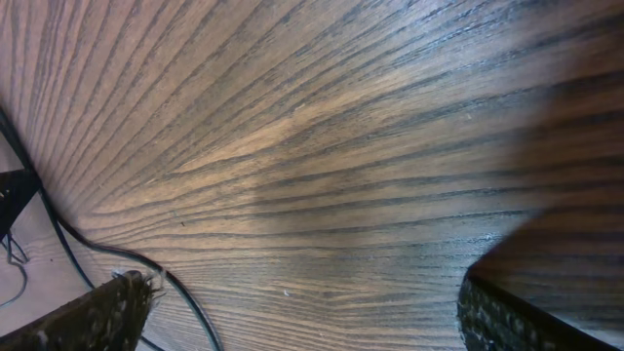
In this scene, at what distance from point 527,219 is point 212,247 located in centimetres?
14.1

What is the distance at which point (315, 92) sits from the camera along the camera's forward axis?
0.315ft

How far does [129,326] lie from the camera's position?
81 mm

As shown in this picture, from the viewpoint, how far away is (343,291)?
12.7cm

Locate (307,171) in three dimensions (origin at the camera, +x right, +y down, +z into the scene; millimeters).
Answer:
(-1, -1, 111)

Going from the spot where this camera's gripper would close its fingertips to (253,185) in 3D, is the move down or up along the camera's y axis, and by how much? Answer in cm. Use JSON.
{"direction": "up", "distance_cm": 3.0}

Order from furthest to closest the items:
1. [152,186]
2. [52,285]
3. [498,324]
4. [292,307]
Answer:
[52,285] > [152,186] > [292,307] > [498,324]

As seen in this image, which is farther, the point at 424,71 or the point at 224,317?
the point at 224,317

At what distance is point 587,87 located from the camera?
0.206 feet

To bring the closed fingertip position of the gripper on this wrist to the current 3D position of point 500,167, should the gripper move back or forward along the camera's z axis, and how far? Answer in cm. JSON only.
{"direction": "back", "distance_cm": 1.7}

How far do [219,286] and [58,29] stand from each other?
0.16 m

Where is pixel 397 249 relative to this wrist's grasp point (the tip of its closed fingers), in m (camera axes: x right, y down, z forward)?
(0.029, -0.010, 0.010)

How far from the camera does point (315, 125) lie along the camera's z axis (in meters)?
0.10

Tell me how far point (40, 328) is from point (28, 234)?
459 mm

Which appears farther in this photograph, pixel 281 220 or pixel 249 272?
pixel 249 272

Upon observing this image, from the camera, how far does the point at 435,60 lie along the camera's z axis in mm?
75

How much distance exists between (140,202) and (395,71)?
0.17 meters

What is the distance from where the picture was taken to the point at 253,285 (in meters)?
0.16

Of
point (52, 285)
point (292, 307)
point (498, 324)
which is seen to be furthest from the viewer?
point (52, 285)

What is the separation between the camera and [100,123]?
0.17 meters

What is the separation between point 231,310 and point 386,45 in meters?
0.17

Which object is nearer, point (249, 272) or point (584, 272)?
point (584, 272)

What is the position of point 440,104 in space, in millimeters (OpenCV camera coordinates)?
(33, -17, 79)

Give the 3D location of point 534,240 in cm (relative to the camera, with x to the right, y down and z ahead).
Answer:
(5.8, 1.7, 8.0)

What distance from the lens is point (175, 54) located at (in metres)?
0.12

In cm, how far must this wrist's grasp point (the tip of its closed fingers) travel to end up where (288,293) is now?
5.8

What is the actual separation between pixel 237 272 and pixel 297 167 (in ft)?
0.27
